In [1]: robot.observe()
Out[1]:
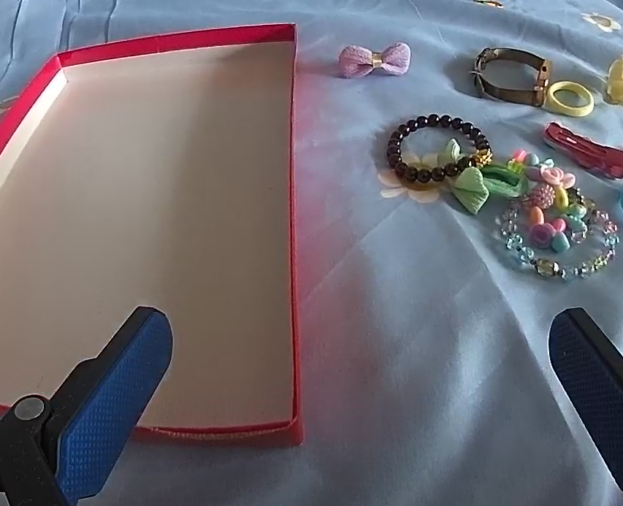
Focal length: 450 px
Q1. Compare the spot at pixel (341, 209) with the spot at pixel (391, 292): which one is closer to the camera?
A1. spot at pixel (391, 292)

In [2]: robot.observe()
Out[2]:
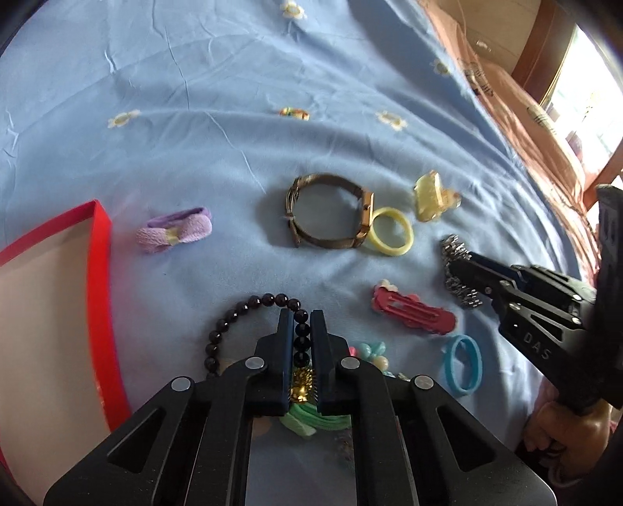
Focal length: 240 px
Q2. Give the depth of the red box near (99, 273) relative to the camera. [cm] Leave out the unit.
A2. 10.7

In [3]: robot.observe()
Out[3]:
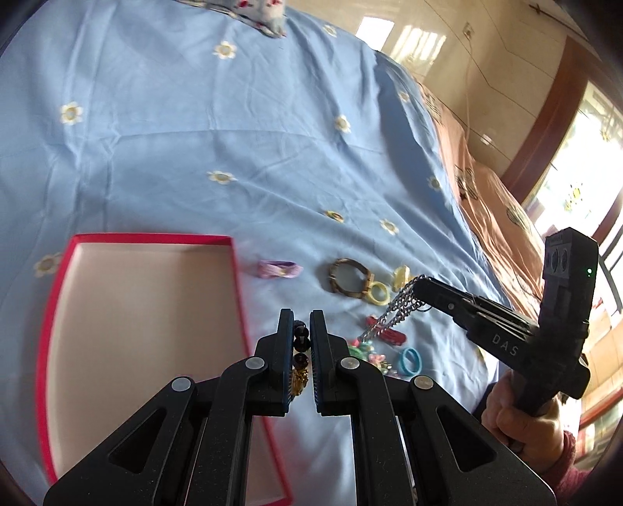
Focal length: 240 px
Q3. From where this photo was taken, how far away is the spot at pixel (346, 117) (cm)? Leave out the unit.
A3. 51.5

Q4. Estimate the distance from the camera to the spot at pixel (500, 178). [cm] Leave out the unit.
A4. 107.6

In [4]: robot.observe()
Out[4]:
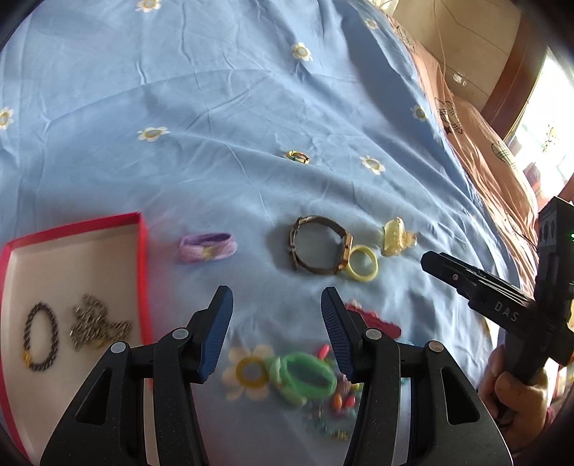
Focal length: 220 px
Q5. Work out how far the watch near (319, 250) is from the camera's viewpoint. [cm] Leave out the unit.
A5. 20.7

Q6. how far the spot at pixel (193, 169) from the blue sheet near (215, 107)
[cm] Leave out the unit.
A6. 14.3

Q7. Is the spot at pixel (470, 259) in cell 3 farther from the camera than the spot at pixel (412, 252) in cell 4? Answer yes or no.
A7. yes

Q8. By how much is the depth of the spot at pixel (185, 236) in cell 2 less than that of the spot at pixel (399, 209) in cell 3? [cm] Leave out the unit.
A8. 44.8

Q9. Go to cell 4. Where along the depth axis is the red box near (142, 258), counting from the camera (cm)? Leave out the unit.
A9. 15.2

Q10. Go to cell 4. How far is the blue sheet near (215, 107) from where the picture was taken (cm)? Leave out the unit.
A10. 29.3

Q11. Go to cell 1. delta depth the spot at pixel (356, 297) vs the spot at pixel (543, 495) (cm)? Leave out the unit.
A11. 6.3

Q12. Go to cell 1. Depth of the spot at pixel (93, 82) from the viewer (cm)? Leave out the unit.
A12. 32.2

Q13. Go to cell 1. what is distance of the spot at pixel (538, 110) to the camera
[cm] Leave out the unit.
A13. 26.7

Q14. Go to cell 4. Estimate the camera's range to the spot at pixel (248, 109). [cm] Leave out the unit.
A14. 31.3

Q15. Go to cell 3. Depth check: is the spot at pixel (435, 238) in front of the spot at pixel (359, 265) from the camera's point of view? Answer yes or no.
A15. no

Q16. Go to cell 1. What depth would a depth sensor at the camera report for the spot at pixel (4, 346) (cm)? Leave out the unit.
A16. 18.2

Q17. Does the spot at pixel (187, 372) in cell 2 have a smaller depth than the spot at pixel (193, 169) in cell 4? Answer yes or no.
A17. yes

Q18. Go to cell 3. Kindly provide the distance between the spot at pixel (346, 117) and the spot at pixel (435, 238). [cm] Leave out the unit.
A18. 38.3

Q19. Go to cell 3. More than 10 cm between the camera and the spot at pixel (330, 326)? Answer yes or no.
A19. yes

